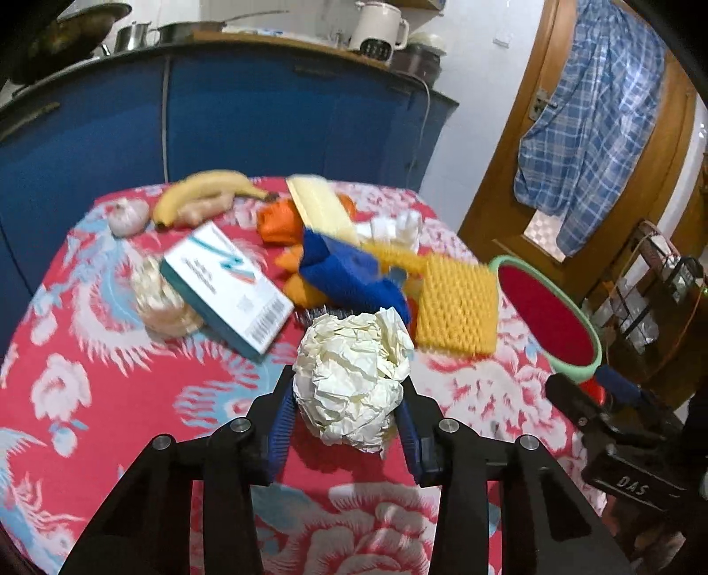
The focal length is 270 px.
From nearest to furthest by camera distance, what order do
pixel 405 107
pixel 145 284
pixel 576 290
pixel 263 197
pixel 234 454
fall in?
pixel 234 454
pixel 145 284
pixel 263 197
pixel 405 107
pixel 576 290

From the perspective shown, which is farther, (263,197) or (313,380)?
(263,197)

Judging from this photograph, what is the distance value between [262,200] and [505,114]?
1.238 metres

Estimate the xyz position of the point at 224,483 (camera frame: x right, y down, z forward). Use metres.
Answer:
(-0.030, 0.044, 0.051)

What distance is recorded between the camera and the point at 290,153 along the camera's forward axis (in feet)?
2.067

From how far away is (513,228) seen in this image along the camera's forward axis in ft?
3.716

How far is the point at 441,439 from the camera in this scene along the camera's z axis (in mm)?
71

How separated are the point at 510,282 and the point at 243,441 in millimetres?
509

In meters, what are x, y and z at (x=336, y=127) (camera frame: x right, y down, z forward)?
(-0.033, -0.510, 0.677)

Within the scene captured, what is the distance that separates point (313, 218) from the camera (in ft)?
0.790

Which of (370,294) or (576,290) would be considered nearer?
(370,294)

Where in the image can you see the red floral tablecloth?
[110, 398]

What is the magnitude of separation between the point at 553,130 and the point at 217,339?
1.387 m

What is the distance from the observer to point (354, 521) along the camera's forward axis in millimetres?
118

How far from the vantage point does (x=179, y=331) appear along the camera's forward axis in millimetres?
167

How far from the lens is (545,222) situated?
1.009 metres

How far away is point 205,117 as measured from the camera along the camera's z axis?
1.309 ft

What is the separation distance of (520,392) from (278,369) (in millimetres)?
209
